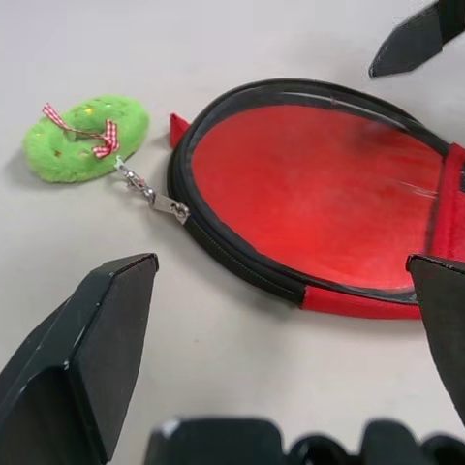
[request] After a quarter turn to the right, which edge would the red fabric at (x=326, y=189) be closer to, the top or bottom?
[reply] bottom
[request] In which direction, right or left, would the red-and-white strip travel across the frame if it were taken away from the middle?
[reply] left
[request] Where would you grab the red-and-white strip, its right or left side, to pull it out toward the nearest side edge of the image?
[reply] left
